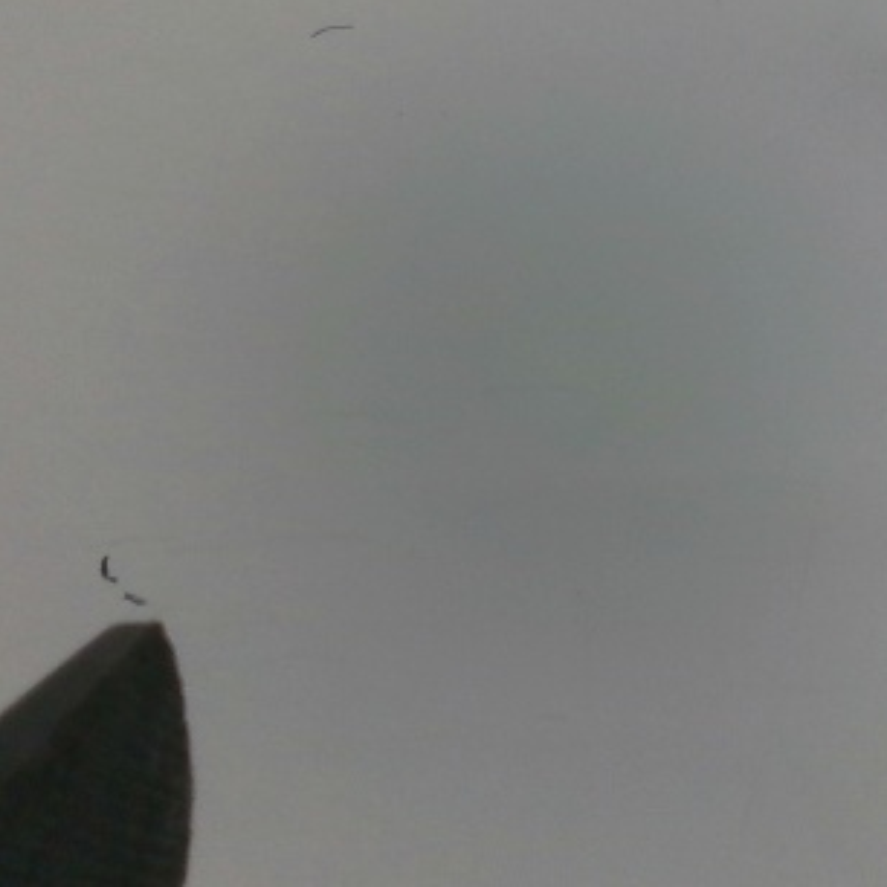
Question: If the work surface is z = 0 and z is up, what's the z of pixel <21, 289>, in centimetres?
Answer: 0.0cm

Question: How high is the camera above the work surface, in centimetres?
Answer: 20.6cm

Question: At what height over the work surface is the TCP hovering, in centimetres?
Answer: 10.8cm

